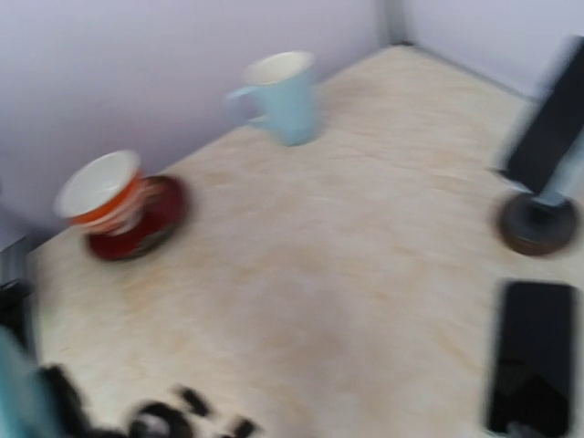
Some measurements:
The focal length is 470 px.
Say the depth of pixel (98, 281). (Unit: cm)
~57.7 cm.
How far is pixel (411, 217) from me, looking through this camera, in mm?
~502 mm.
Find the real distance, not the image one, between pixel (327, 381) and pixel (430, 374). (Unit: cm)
~9.0 cm.
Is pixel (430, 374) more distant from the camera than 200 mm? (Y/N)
Y.
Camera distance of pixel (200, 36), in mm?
~675 mm.
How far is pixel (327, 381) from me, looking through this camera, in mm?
~397 mm.
